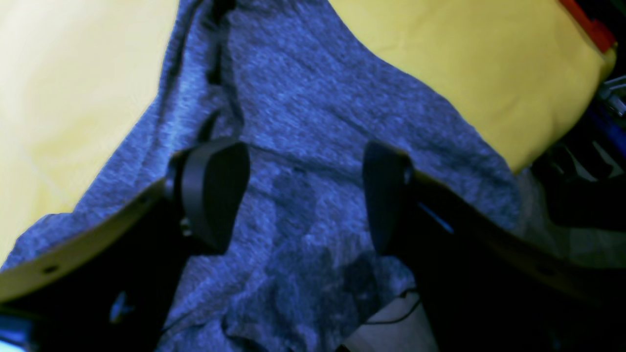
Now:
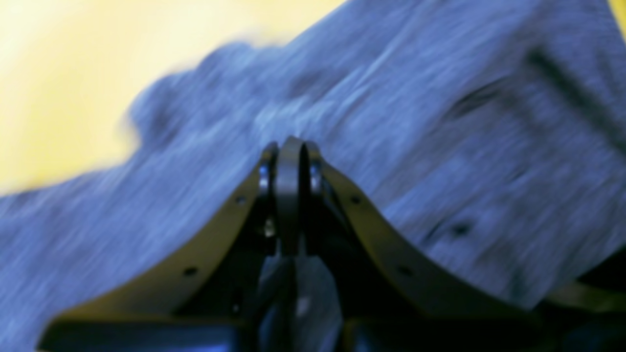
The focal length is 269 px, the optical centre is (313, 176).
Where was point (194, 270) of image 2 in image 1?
on the gripper
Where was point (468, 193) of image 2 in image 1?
[241, 271]
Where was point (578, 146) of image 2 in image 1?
[328, 197]
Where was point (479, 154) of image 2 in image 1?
[241, 235]
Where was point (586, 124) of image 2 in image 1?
[327, 177]
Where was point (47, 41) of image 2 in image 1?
out of view
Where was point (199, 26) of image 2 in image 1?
[32, 212]
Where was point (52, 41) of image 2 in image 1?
out of view
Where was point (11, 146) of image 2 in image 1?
out of view
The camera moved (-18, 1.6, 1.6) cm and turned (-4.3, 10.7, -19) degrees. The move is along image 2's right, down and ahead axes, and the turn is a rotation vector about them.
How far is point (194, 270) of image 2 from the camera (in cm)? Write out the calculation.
Same point in image 1: it moves with the camera, so can't triangulate
Estimated depth ≈ 6.0 cm
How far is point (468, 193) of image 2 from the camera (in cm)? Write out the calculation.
Same point in image 1: (241, 271)
Lens distortion: small
Corrected for the turn = (241, 271) rotated by (4.3, -10.7, 19) degrees = (160, 217)
Disparity in x = 160 - 468 = -308 px
Pixels from centre = 160 - 313 = -153 px
Depth = (focal length * move right - pixels from centre * move ahead) / disparity = (269 * (-18) - (-153) * 1.6) / (-308) = (-4842 - (-244.8)) / (-308) = -4597.2 / (-308) = 14.9 cm
